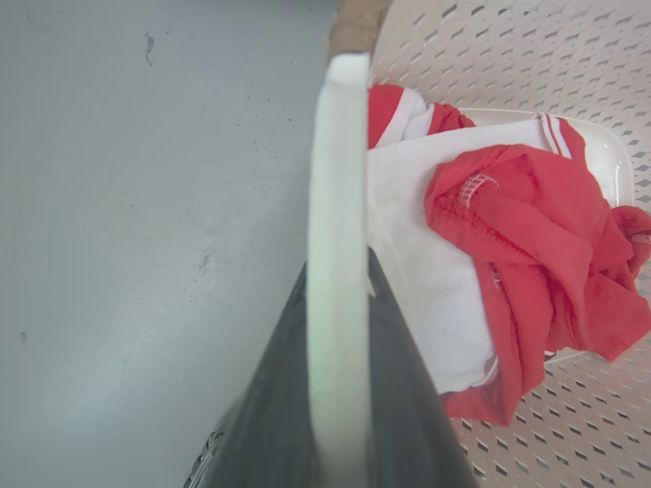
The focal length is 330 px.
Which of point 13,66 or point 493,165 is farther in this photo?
point 13,66

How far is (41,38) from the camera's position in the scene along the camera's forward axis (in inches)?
16.52

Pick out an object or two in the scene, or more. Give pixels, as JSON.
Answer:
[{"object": "white handle", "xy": [338, 170]}]

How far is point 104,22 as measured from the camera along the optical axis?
41.6 centimetres

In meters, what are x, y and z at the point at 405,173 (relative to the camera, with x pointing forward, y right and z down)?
(0.180, 0.044, -0.039)

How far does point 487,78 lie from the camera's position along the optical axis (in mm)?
202

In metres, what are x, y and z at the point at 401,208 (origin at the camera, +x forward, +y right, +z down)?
(0.179, 0.042, -0.020)

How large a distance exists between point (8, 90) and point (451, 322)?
58.1 centimetres

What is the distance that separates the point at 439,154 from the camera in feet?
0.595

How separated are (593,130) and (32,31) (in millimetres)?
641

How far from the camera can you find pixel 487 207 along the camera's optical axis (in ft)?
0.527

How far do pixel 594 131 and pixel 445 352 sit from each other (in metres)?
0.225

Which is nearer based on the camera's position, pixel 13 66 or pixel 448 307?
pixel 448 307

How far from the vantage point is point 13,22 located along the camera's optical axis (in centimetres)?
41.4

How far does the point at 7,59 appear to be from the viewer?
1.373ft

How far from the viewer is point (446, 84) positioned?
0.202 meters
